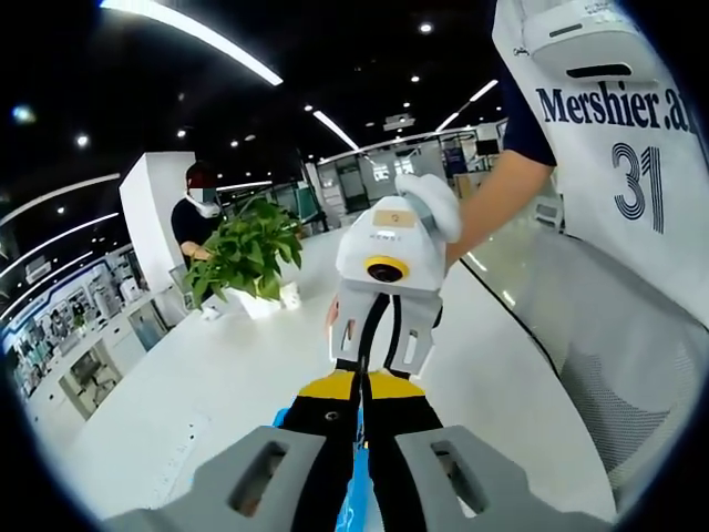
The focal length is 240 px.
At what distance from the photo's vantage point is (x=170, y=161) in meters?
2.193

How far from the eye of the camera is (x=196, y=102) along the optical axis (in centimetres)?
184.3

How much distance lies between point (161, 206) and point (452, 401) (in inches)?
130.21

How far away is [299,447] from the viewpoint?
4.8cm

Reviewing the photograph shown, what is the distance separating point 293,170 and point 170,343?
161.8cm

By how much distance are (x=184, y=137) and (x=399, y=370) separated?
12.591 ft

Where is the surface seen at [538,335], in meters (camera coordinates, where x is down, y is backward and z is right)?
(0.115, -0.299, 0.307)

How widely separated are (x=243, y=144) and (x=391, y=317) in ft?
14.319

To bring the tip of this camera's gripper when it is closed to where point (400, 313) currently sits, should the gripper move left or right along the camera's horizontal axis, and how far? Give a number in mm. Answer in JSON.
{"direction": "right", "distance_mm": 30}

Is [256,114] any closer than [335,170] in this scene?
Yes

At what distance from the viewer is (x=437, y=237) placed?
0.531 feet

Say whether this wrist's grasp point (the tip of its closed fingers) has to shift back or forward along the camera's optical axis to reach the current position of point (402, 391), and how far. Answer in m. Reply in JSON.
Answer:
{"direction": "back", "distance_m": 0.030}

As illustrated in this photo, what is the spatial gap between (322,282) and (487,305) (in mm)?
559

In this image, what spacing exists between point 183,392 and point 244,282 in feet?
1.088

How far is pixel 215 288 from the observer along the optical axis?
0.584m

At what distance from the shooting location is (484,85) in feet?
9.883

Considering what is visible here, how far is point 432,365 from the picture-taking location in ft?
1.093

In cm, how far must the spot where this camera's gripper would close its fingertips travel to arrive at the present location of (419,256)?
7.8

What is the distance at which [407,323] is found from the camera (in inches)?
7.04

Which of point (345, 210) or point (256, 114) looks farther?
point (345, 210)

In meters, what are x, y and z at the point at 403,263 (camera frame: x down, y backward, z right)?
(-0.003, -0.144, 0.028)

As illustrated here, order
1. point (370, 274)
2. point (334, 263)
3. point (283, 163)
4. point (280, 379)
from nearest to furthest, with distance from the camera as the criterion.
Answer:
point (370, 274) → point (280, 379) → point (334, 263) → point (283, 163)

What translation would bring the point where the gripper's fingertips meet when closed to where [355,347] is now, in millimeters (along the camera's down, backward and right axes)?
(4, -60, -6)

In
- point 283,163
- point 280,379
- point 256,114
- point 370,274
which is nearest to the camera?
point 370,274

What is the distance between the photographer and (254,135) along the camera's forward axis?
3.361 meters

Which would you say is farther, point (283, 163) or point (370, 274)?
point (283, 163)

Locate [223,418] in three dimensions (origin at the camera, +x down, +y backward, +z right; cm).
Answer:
(27.1, -30.3, -24.3)
